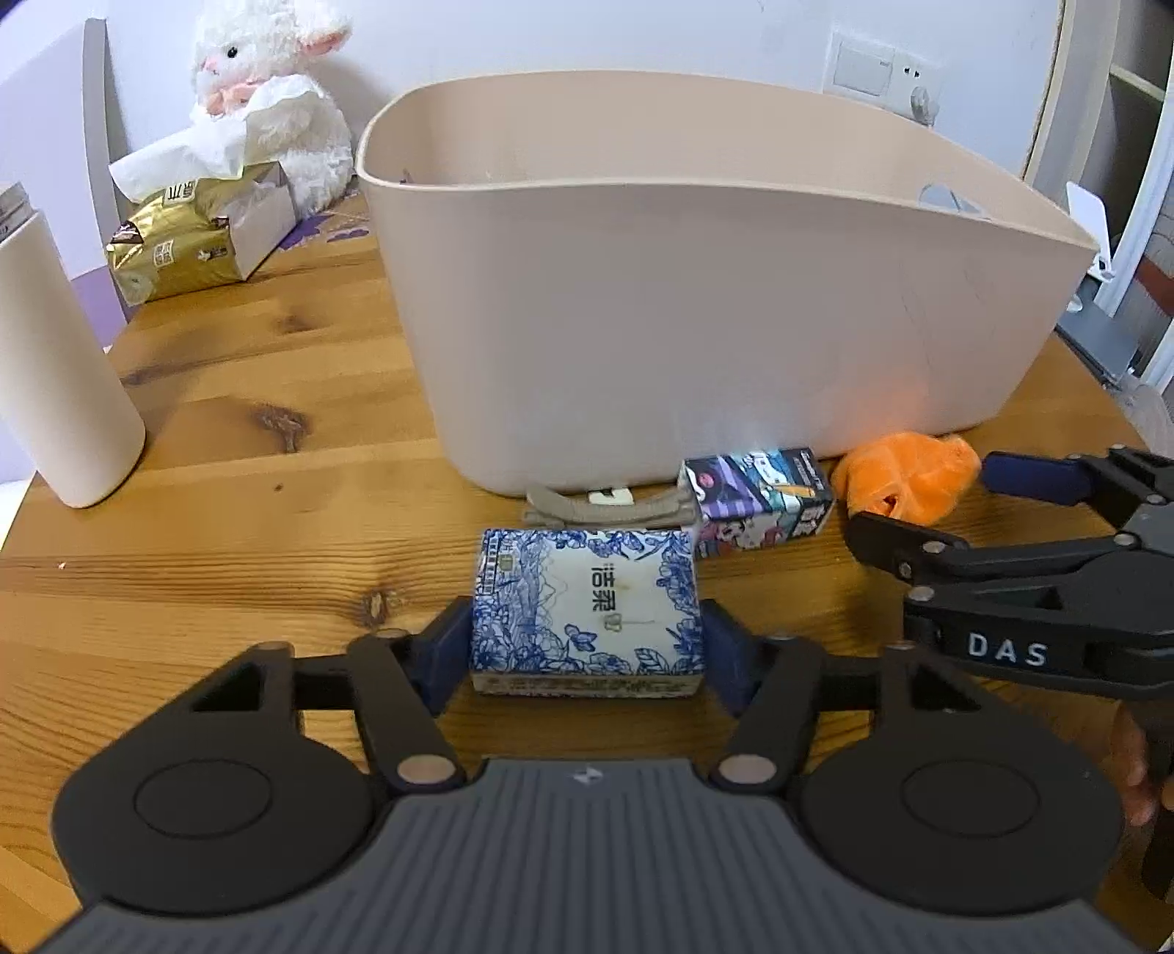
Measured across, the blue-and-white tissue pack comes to 5.9cm.
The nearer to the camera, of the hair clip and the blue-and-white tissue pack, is the blue-and-white tissue pack.
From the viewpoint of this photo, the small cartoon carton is 16.8cm away.
